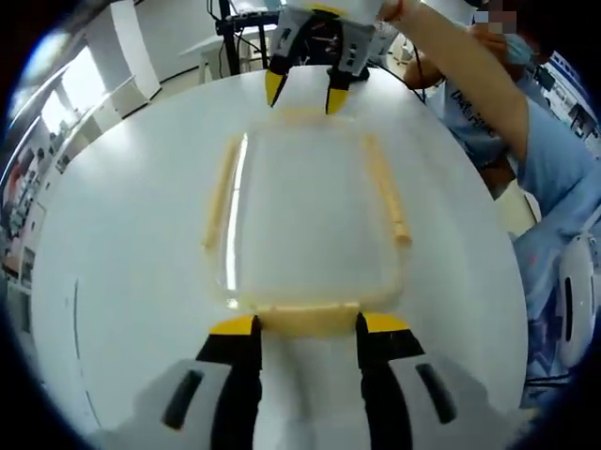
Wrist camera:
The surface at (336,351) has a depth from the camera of 4 inches.
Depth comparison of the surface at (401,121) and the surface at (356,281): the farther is the surface at (401,121).
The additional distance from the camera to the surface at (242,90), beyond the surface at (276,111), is 2 inches.
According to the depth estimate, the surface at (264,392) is 4 inches from the camera.
